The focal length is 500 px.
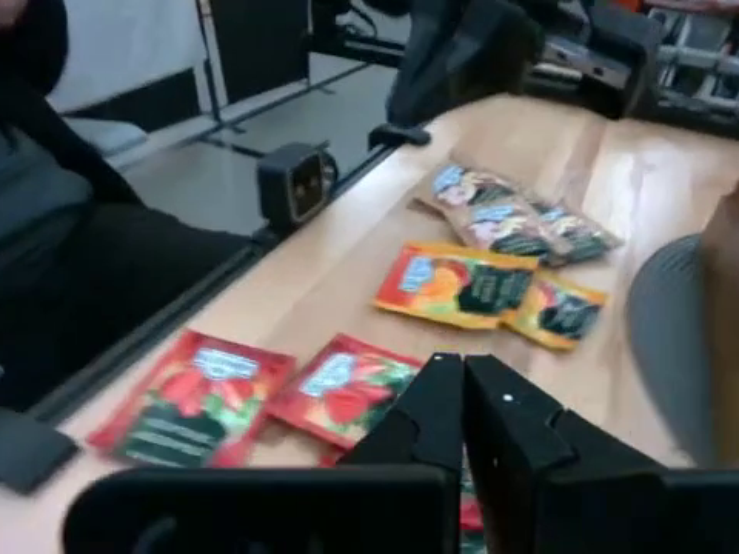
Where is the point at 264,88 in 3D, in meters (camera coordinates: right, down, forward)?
(-0.579, -1.050, 2.861)

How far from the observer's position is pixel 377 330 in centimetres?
29.1

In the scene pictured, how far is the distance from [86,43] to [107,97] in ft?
0.659

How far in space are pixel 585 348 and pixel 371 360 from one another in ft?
0.414

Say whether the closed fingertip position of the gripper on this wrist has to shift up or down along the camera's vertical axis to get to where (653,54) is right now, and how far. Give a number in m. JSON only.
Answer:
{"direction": "up", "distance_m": 0.119}

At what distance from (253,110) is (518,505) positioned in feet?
9.547

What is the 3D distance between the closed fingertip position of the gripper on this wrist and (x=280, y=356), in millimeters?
174

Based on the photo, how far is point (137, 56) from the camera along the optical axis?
2.128m

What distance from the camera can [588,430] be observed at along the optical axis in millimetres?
67

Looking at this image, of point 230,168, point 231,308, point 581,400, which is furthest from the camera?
point 230,168

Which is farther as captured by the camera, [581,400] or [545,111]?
[545,111]

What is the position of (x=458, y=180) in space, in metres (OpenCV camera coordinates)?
(0.073, -0.079, 0.408)

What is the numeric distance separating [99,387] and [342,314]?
5.04 inches

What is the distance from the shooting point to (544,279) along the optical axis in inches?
12.85

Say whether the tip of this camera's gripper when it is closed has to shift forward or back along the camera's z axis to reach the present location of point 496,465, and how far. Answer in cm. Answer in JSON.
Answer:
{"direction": "back", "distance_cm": 3.2}

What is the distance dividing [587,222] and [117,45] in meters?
2.184

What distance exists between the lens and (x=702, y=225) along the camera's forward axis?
40.0 cm

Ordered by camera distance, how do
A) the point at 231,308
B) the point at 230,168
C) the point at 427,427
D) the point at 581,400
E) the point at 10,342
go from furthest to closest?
1. the point at 230,168
2. the point at 10,342
3. the point at 231,308
4. the point at 581,400
5. the point at 427,427

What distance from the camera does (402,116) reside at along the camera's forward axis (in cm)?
25.1

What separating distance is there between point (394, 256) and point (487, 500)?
27.3 centimetres

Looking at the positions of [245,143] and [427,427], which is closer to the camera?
[427,427]

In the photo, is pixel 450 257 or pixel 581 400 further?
pixel 450 257

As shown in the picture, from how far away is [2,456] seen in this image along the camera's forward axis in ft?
0.697

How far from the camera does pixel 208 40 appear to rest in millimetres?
2422

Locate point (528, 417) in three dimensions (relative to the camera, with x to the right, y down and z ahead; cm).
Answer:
(2.3, 2.1, 7.1)

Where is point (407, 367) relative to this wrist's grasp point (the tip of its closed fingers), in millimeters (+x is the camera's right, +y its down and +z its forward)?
(0, 28, 152)

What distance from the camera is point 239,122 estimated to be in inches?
102.83
